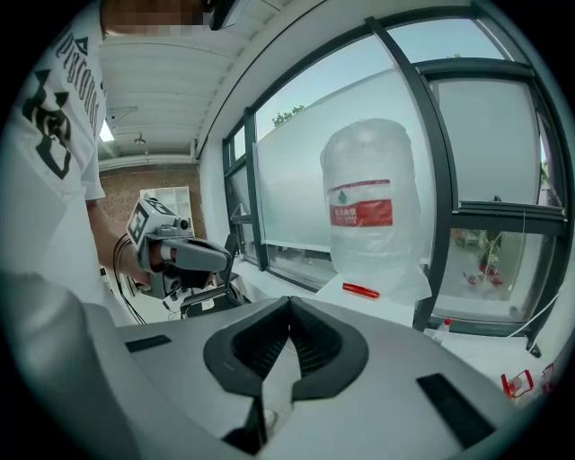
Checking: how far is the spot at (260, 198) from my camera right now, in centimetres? About 163.9 centimetres
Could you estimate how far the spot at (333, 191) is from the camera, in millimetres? About 344 millimetres
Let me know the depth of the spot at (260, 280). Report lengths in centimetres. About 150.8 centimetres
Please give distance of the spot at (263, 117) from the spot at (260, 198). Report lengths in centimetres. About 104.6 centimetres
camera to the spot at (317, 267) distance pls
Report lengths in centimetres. About 129.9 centimetres
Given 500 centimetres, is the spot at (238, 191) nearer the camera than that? Yes
